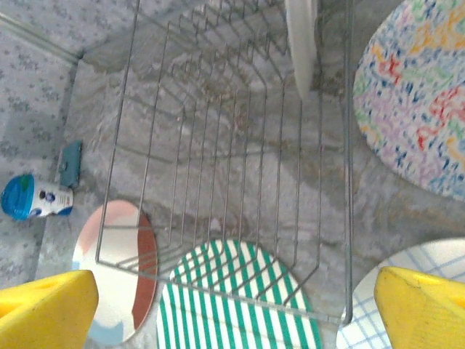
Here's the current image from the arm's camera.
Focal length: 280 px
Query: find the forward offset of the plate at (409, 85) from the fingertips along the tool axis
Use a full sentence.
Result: In the pointing direction, the distance still to close between the jaws and the plate at (409, 85) is 25.2 centimeters.
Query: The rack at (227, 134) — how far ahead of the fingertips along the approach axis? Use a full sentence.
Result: Counting only the direction the gripper points, the rack at (227, 134) is ahead of the jaw tips by 35.8 centimeters.
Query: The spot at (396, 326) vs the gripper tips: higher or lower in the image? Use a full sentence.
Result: In the image, the spot at (396, 326) appears lower than the gripper tips.
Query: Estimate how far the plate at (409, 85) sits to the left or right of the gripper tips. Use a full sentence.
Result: The side-to-side move that centers the gripper on the plate at (409, 85) is 19.4 centimeters to the right.
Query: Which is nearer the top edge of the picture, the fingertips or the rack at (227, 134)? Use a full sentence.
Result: The rack at (227, 134) is closer to the top edge than the fingertips.
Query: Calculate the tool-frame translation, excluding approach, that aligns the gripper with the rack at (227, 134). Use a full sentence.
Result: In gripper coordinates, pointing the fingers straight at the rack at (227, 134) calls for a shift of 1.0 centimeters to the left and 5.9 centimeters down.
